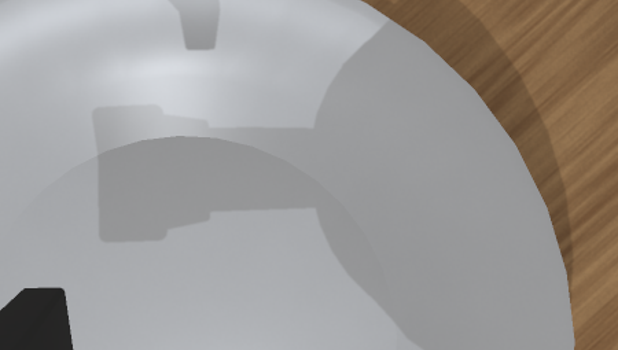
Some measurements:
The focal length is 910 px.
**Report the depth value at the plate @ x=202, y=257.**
21.2 cm

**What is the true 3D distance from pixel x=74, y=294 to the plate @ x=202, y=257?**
3.0 cm

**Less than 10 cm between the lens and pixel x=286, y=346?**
no

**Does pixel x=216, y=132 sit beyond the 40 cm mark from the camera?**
no

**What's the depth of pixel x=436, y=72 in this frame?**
19.5 cm

